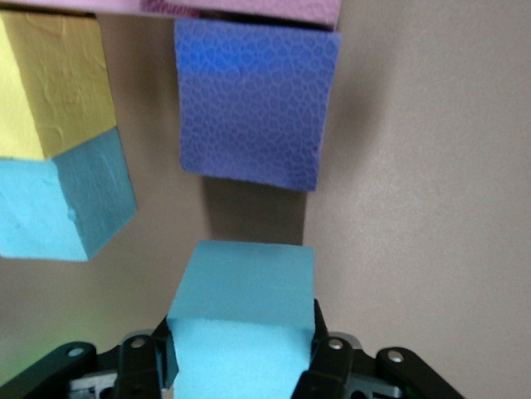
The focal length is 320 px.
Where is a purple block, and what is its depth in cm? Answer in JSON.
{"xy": [258, 100], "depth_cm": 11.9}
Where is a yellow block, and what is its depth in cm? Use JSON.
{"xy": [51, 82], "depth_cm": 14.6}
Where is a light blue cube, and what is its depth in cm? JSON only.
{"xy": [242, 319], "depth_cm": 12.7}
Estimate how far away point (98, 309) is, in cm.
28.8
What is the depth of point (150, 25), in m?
0.17
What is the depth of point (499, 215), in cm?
17.8
